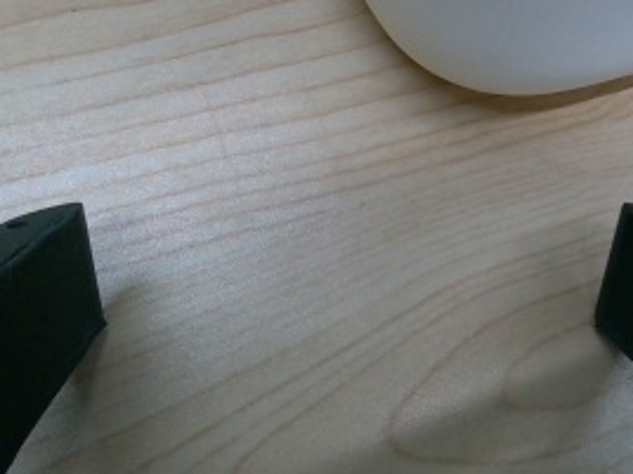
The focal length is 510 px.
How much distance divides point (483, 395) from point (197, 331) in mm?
53

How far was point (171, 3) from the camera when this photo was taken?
0.125 metres

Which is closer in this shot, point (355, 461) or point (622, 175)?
point (355, 461)

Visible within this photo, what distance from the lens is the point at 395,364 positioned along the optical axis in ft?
0.307

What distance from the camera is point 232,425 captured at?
0.089 metres

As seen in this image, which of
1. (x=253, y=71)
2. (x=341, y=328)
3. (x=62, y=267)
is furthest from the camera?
(x=253, y=71)

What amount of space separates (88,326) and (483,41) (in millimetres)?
88

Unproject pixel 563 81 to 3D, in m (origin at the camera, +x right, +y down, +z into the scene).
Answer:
(0.051, -0.032, 0.105)

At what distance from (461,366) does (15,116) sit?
10.7 cm

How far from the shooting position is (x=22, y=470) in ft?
0.281

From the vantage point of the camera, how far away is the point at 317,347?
0.310 feet

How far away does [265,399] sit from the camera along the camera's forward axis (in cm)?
9.1

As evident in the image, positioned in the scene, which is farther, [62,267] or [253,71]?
[253,71]

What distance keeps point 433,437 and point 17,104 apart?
110 millimetres

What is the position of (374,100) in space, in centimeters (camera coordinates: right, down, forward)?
(1.3, -3.1, 11.6)

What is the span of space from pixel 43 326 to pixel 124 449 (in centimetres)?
2.9

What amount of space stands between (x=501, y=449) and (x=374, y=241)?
0.144 feet

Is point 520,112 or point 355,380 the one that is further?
point 520,112

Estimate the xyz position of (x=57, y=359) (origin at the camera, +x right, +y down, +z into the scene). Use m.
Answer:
(-0.038, 0.018, 0.075)

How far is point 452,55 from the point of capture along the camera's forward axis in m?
0.104

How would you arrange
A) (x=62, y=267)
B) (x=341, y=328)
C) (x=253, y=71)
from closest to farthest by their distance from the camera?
(x=62, y=267) < (x=341, y=328) < (x=253, y=71)

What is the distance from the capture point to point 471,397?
0.091 meters

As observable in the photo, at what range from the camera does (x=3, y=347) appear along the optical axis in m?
0.064
